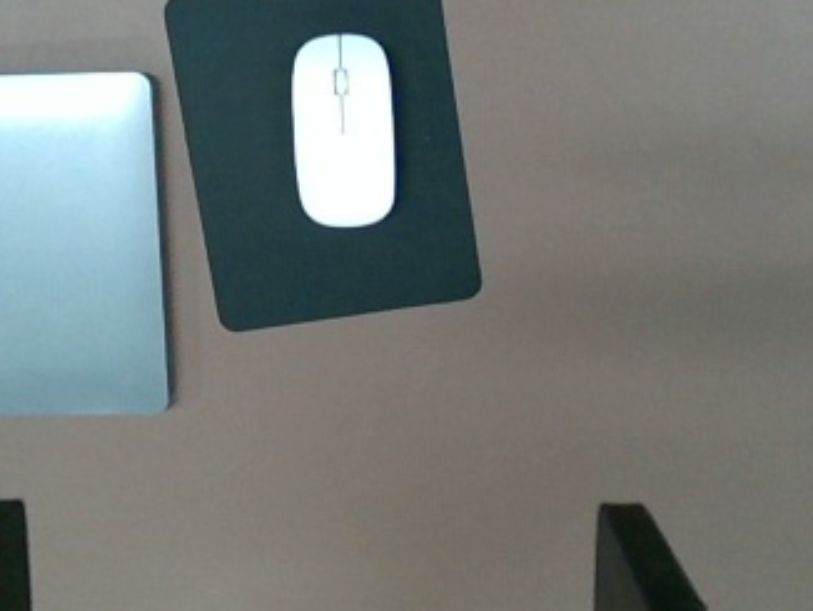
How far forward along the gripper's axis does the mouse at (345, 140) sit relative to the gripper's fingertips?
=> 40.4 centimetres
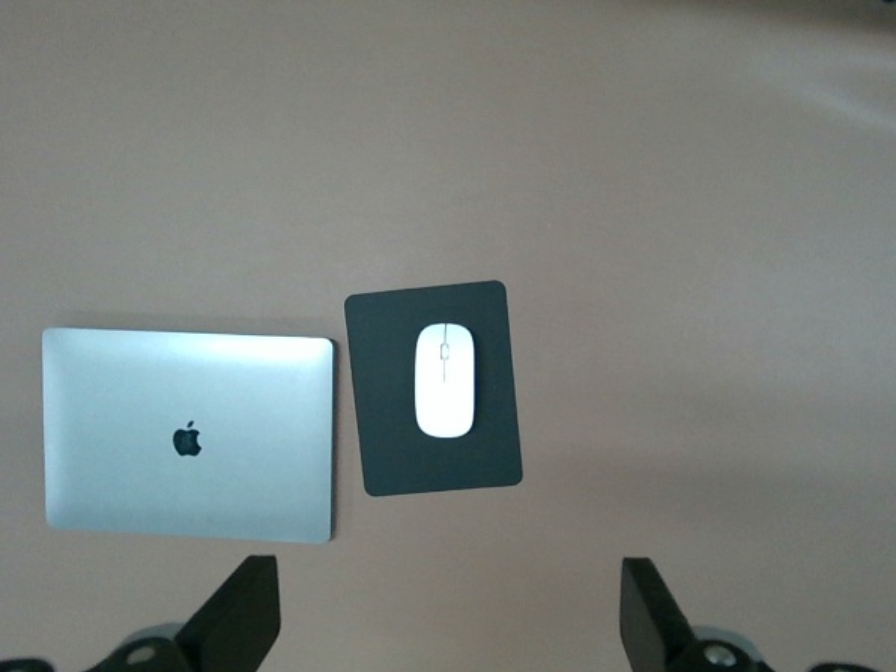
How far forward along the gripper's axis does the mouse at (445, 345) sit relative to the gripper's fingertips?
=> 41.1 centimetres
